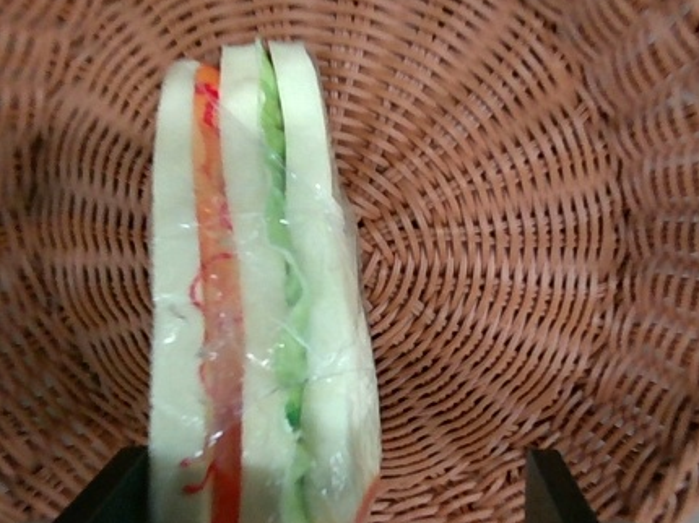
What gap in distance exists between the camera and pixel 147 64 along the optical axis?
0.723ft

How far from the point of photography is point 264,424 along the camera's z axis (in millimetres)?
145

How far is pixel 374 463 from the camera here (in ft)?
0.53

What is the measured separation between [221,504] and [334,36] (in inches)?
5.79

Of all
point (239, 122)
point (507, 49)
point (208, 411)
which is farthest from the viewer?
point (507, 49)

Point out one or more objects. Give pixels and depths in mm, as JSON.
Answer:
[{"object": "sandwich", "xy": [260, 330], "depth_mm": 153}, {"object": "basket", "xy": [647, 182], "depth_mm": 201}]

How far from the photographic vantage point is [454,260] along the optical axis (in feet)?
0.73

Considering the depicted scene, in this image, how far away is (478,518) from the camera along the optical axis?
23.8cm

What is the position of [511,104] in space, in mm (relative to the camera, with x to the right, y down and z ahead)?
(54, -52, 205)

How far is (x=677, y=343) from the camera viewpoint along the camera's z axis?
20.0 cm

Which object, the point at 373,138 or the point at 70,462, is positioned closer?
the point at 373,138

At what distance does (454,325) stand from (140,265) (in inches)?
4.68

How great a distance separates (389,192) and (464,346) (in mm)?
64

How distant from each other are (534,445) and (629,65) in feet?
0.48

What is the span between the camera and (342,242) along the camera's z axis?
0.17 metres

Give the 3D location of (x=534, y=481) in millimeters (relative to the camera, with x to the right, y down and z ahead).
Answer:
(40, 48, 134)

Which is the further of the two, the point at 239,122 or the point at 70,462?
the point at 70,462

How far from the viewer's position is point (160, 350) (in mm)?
152
